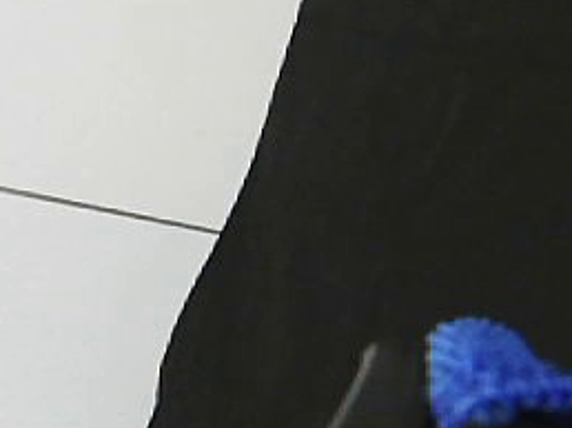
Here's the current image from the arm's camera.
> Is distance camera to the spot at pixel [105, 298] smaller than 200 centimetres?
yep
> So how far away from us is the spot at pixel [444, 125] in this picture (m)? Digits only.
0.890
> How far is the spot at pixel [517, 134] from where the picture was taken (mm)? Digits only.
805
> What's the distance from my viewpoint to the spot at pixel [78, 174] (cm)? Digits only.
110.0
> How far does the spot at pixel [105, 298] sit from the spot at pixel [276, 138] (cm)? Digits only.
23.2
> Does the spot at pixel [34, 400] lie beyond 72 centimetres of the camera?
yep
